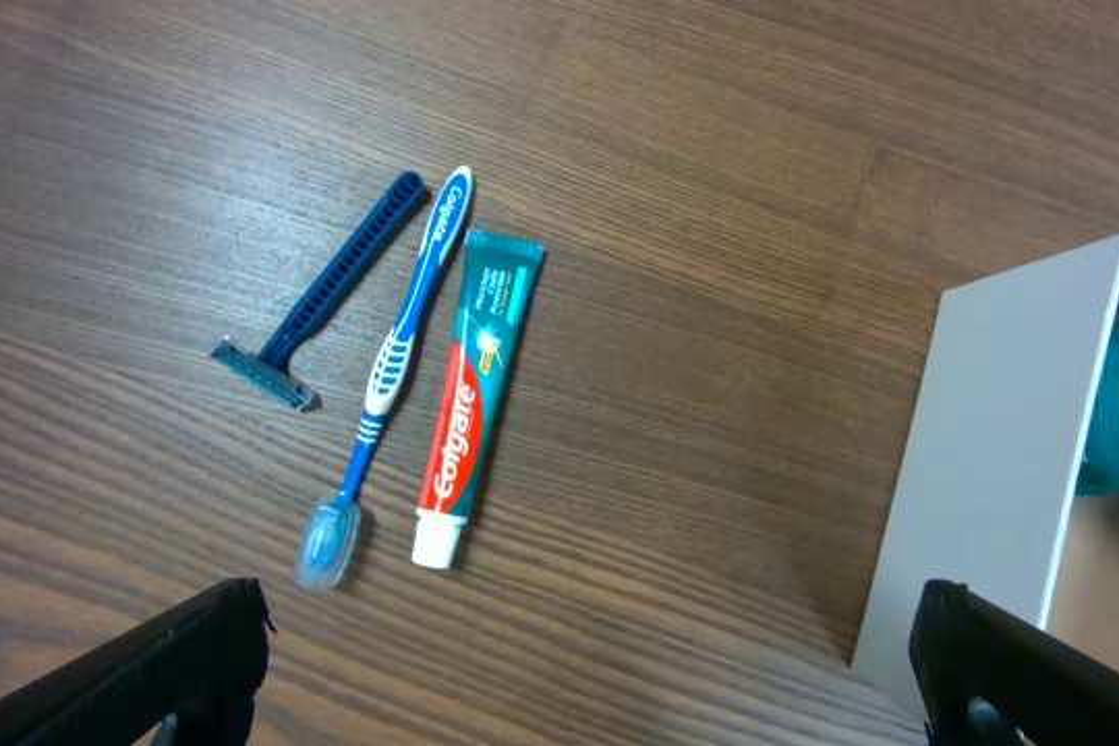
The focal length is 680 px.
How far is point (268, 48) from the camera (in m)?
0.300
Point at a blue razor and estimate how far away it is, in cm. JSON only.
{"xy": [264, 369], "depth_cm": 27.6}
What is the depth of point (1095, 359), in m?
0.217
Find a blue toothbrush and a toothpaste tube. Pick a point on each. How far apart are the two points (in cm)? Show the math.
Blue toothbrush: pixel (336, 517), depth ≈ 27.2 cm
Toothpaste tube: pixel (502, 260), depth ≈ 29.5 cm
Gap across the image ≈ 12.6 cm
Depth gap = 29.5 − 27.2 = 2.3 cm
Distance = √(gap across the image² + depth gap²) = √(12.6² + 2.3²) = 12.8 cm
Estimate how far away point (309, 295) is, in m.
0.284
